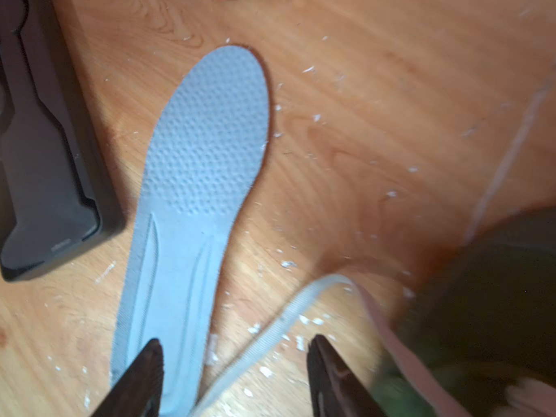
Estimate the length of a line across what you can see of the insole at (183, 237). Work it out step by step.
True size ~ 6.7 cm
Opposite edges: (134, 224), (226, 250)
Size in pixels = sqrt((226 - 134)**2 + (250 - 224)**2) = 96 px
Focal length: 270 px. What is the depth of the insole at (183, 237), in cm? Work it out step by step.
Distance from the camera = focal length * true size / size in pixels = 270 * 6.7 / 96 = 18.8 cm
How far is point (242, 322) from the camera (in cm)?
17.7
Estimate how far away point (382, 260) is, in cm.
16.4
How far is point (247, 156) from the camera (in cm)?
18.1
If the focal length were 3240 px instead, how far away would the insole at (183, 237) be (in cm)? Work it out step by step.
Distance from the camera = focal length * true size / size in pixels = 3240 * 6.7 / 96 = 226.1 cm
